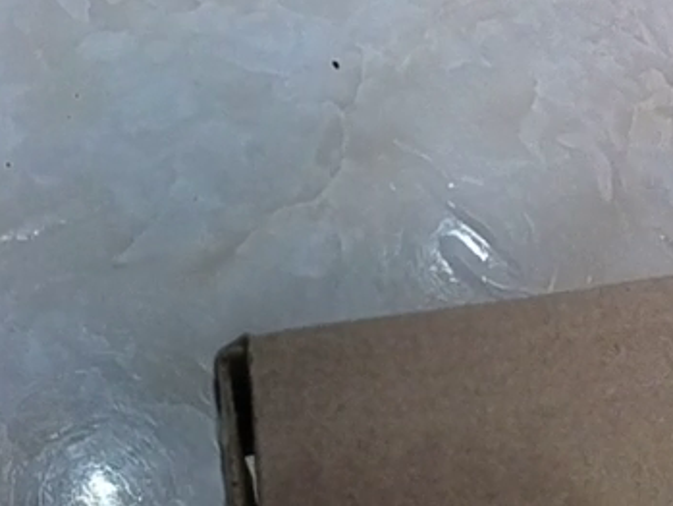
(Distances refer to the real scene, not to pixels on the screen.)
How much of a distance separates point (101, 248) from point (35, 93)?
2.39 inches

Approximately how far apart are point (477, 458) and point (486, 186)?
0.14m

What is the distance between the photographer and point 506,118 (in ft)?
0.69

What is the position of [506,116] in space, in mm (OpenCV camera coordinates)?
(55, -43, 211)

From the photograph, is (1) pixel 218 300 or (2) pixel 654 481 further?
(1) pixel 218 300

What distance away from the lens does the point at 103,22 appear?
0.21 meters

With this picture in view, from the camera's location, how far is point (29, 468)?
0.15 m

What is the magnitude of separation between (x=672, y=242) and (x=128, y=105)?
17.4 cm

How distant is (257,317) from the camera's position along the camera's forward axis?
0.17 metres

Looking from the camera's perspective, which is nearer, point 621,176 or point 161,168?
point 161,168

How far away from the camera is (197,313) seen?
169 millimetres

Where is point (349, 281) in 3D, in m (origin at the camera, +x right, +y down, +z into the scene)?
(0.004, 0.007, 0.179)

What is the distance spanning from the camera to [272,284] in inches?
6.90

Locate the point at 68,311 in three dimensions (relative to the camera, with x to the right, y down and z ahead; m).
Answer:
(-0.068, 0.015, 0.164)

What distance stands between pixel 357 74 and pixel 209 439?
0.12 metres

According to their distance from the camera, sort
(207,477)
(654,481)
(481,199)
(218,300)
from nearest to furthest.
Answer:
(654,481), (207,477), (218,300), (481,199)

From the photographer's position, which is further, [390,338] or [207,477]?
[207,477]

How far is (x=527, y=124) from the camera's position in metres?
0.21

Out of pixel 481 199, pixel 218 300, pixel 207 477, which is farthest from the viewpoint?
pixel 481 199

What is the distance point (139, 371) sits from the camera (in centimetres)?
16.0

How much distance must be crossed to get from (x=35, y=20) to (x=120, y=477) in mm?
154

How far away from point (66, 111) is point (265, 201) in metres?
0.07

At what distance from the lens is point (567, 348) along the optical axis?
71mm
